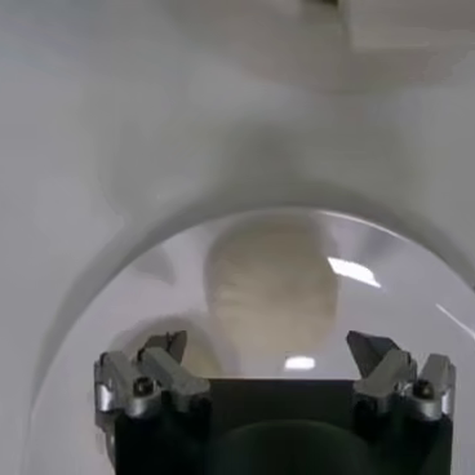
**I need the width of the baozi.**
8.4 cm

**Guess how far the baozi is from the lens.**
27.1 cm

